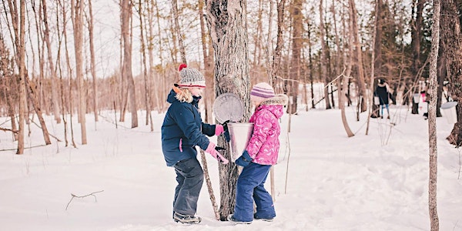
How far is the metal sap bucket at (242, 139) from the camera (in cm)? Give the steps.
Edges: (234, 122), (234, 162)
Physical span ≈ 40.6 cm
Apparent span = 162 − 122 = 40 px
Focal length ≈ 330 px
Distance from the camera = focal length × physical span ÷ apparent span = 330 × 40.6 ÷ 40 = 334.9 cm
